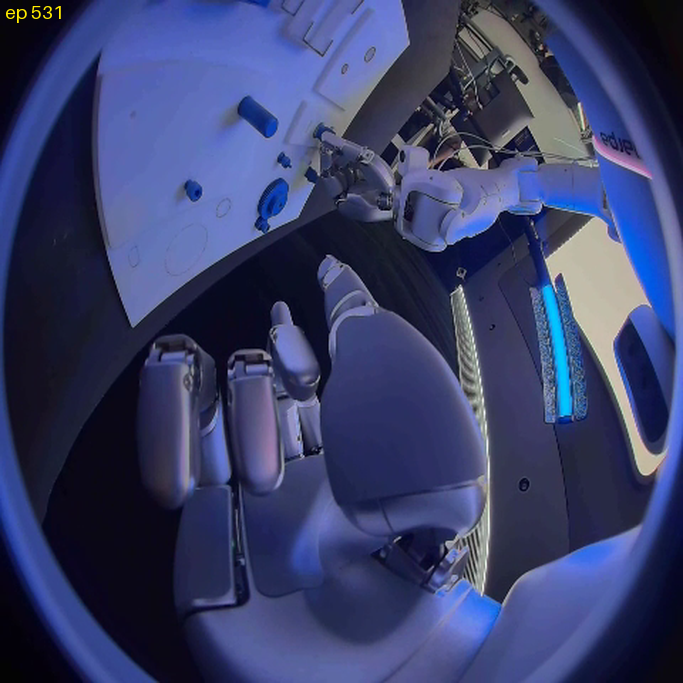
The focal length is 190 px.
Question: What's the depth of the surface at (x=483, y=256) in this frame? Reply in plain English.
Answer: The surface at (x=483, y=256) lies at roughly 2.31 metres from the camera.

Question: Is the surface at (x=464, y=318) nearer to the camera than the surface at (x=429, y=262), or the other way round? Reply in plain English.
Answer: Of the surface at (x=464, y=318) and the surface at (x=429, y=262), the one nearer the lens is the surface at (x=464, y=318).

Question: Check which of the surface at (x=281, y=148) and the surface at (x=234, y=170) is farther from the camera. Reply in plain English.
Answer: In this photo, of the surface at (x=281, y=148) and the surface at (x=234, y=170), the more distant one is the surface at (x=281, y=148).

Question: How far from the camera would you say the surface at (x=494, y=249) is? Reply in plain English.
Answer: In this image, the depth of the surface at (x=494, y=249) is roughly 2.21 metres.

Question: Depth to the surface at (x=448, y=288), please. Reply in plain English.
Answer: In camera coordinates, the surface at (x=448, y=288) has a depth of 2.62 metres.

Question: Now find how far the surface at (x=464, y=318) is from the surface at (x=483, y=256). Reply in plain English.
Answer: Measured point to point, the surface at (x=483, y=256) and the surface at (x=464, y=318) are 1.04 metres apart.

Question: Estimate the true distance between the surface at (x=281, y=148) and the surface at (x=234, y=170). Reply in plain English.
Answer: As the crow flies, the surface at (x=281, y=148) to the surface at (x=234, y=170) is 0.08 metres.

